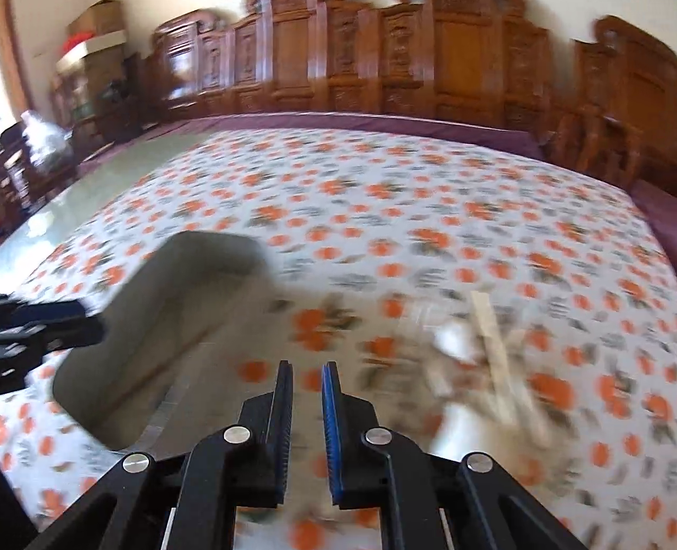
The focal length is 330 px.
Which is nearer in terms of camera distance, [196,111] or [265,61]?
[265,61]

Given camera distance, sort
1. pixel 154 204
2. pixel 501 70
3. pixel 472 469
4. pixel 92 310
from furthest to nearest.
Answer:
pixel 501 70 → pixel 154 204 → pixel 92 310 → pixel 472 469

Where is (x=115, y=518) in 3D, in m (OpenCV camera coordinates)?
(-0.043, 0.048, 0.039)

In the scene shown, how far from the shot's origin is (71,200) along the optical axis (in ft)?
1.905

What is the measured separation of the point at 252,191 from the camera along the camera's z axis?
0.466 metres

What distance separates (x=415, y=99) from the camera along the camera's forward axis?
1.113 metres

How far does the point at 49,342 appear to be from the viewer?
0.392 ft

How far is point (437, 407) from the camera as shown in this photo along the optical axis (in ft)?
0.687

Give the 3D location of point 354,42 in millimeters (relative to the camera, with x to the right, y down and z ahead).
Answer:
(90, -942, 1076)

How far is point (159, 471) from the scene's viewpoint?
60 millimetres

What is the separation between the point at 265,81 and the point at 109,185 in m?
0.987

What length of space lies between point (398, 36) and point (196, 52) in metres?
1.039

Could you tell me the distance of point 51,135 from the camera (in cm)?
119.8

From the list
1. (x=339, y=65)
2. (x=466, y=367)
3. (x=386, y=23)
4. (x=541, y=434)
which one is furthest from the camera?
(x=339, y=65)

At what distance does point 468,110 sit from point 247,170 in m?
0.944

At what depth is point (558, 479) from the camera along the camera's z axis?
0.154 metres

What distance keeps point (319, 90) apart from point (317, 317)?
4.118 ft

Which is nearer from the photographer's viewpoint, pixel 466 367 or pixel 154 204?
pixel 466 367

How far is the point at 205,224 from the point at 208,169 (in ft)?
0.717

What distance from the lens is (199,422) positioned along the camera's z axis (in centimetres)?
19.5

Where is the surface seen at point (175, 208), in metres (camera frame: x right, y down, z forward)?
(-0.251, -0.107, 0.454)

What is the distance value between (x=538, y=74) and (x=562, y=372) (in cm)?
119.4

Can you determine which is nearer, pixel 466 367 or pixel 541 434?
pixel 541 434
